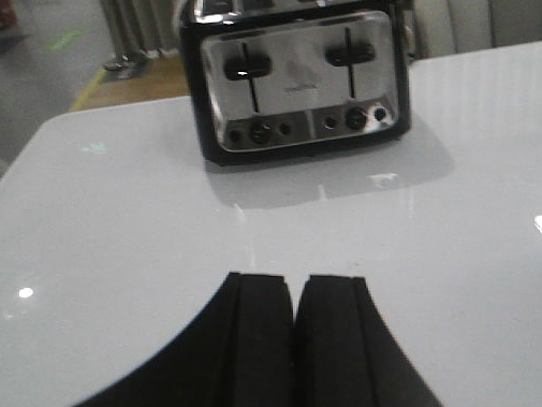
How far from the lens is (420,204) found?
532 mm

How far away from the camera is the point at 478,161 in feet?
1.937

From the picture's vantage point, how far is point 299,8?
1.898 feet

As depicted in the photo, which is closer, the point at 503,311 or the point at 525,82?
the point at 503,311

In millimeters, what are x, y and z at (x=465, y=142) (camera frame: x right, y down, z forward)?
(239, -75, 636)

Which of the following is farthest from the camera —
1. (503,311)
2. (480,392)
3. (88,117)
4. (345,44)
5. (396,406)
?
(88,117)

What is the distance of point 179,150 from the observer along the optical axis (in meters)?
0.730

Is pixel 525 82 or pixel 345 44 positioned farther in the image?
pixel 525 82

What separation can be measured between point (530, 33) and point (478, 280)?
44.11 inches

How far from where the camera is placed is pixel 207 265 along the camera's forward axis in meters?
0.497

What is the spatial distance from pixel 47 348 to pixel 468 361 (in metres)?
0.322

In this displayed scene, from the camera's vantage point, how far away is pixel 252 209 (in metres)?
0.572

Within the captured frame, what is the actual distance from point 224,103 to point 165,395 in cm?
55.3

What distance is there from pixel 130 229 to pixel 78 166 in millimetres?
207

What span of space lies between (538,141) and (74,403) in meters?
0.553

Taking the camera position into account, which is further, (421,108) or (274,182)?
(421,108)

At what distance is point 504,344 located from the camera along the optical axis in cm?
36.6

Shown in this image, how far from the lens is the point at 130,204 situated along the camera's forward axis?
620mm

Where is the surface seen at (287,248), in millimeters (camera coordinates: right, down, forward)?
(15, 43, 502)

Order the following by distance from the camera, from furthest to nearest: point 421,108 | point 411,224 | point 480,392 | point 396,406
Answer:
point 421,108
point 411,224
point 480,392
point 396,406

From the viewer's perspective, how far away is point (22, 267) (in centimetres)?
53.8

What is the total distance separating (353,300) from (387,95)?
0.544m

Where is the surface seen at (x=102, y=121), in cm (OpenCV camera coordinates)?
(-27.2, -13.2, 86.7)
